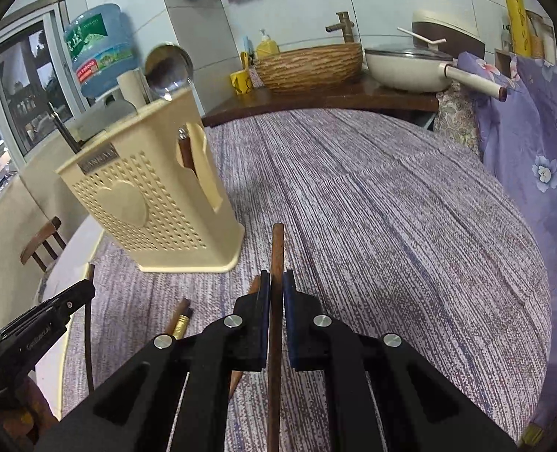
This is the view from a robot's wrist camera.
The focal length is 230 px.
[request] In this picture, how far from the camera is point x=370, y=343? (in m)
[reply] 0.066 m
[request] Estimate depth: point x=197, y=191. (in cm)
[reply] 15.7 cm
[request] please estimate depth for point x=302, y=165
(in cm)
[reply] 30.7 cm
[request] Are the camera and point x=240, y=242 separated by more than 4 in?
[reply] yes
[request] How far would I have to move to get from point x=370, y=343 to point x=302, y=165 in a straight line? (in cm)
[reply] 27.1 cm
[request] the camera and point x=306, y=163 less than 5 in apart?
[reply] no
